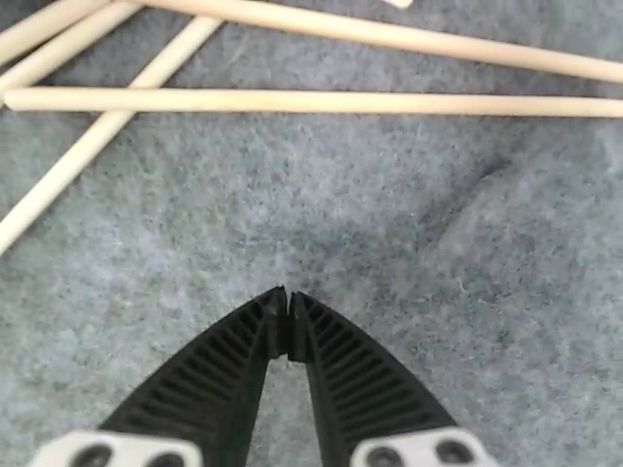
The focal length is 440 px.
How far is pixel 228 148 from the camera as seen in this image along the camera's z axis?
0.419ft

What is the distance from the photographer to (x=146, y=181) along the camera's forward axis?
0.125 m

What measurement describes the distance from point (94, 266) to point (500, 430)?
0.463 ft

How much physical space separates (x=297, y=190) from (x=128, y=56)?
5.9 cm

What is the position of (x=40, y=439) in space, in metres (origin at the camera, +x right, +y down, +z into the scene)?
(-0.079, 0.063, 0.131)

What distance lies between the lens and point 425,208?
0.452 ft

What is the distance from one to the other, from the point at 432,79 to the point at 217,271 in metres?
0.086

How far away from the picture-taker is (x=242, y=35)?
0.124 m

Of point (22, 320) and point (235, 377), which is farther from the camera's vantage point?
point (22, 320)

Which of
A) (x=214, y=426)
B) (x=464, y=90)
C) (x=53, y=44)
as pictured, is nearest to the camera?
(x=214, y=426)

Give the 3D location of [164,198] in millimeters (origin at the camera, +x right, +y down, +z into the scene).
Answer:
(-41, -8, 127)

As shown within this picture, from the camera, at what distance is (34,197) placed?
0.389 feet

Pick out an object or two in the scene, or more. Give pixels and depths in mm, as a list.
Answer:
- carpet (437, 242): 139 mm

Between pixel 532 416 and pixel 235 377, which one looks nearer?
pixel 235 377

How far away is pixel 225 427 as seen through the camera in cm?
8.2

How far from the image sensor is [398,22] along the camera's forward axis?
13.0 cm

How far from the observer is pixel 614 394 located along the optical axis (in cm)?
15.5

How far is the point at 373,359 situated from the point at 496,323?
0.221 ft
